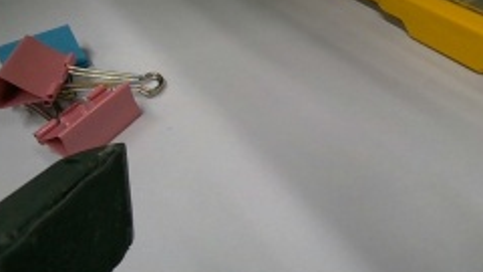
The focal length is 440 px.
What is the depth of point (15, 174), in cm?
20.1
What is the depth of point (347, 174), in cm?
18.8
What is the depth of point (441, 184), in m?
0.18
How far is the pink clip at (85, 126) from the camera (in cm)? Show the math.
True span ≈ 4.3 cm
Edge pixels: (54, 149), (131, 94)
Apparent span = √((131 - 54)² + (149 - 94)²) = 95 px
Distance from the camera = focal length · true span / apparent span = 440 · 4.3 / 95 = 19.9 cm
